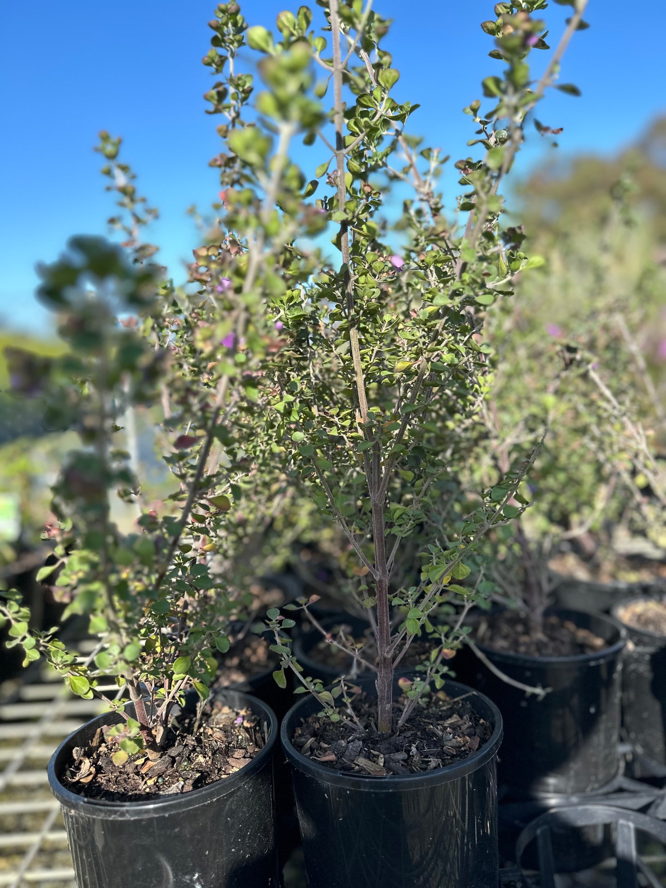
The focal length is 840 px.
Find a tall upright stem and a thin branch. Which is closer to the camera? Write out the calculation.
Tall upright stem: pixel (380, 606), depth ≈ 73.9 cm
Thin branch: pixel (504, 676), depth ≈ 92.6 cm
Compare the depths: 73.9 < 92.6
Closer: tall upright stem
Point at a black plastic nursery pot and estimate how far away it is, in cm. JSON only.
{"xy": [556, 717], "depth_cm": 93.4}
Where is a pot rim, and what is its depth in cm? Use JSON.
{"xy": [162, 800], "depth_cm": 65.2}
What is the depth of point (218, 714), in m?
0.808
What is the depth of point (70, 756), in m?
0.734
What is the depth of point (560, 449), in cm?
127.9
